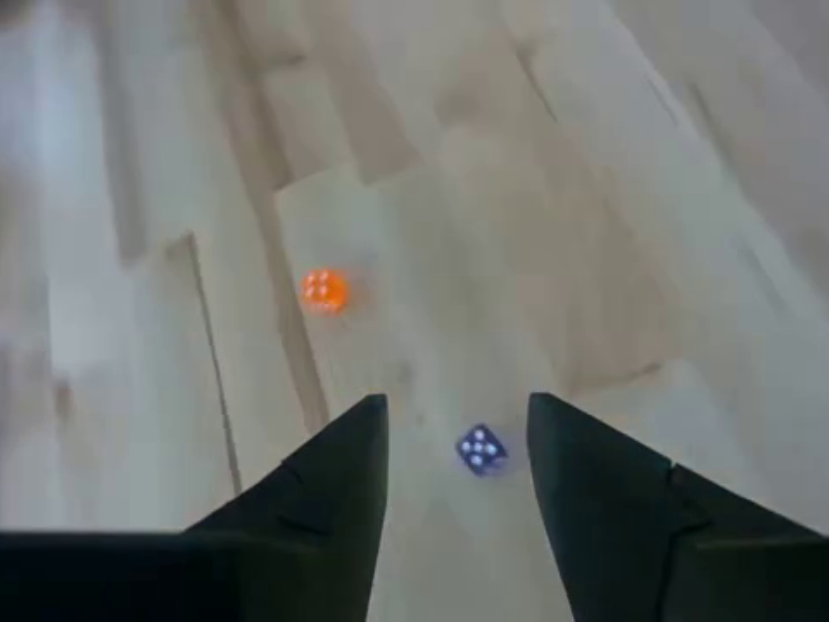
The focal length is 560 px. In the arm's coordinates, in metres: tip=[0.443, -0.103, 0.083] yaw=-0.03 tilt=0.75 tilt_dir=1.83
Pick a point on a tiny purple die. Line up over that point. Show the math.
Tiny purple die: at (480, 448)
Going straight down, the gripper lands at: (513, 465)
Error right in the picture ~ -0.011 m
Error up in the picture ~ 0.006 m
Picture right, in the arm's axes = (cos(yaw), sin(yaw)) = (cos(-0.03), sin(-0.03)) = (1.000, -0.030)
Picture up, in the arm's axes = (-sin(yaw), cos(yaw)) = (0.030, 1.000)
Move = error right * picture right + error up * picture up = -0.011 * (1.000, -0.030) + 0.006 * (0.030, 1.000) = (-0.011, 0.006) m
New position = tip + move = (0.443, -0.103) + (-0.011, 0.006) = (0.432, -0.097) m
Length of the move = sqrt((-0.011)**2 + 0.006**2) = 0.013 m
Lined up already (within 0.02 m)? 0.013 < 0.02, so yes
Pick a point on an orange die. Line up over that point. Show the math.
Orange die: at (327, 291)
Going straight down, the gripper lands at: (513, 465)
Error right in the picture ~ -0.070 m
Error up in the picture ~ 0.070 m
Picture right, in the arm's axes = (cos(yaw), sin(yaw)) = (cos(-0.03), sin(-0.03)) = (1.000, -0.030)
Picture up, in the arm's axes = (-sin(yaw), cos(yaw)) = (0.030, 1.000)
Move = error right * picture right + error up * picture up = -0.070 * (1.000, -0.030) + 0.070 * (0.030, 1.000) = (-0.068, 0.072) m
New position = tip + move = (0.443, -0.103) + (-0.068, 0.072) = (0.375, -0.031) m
Length of the move = sqrt((-0.068)**2 + 0.072**2) = 0.099 m
Lined up already (within 0.02 m)? 0.099 >= 0.02, so no
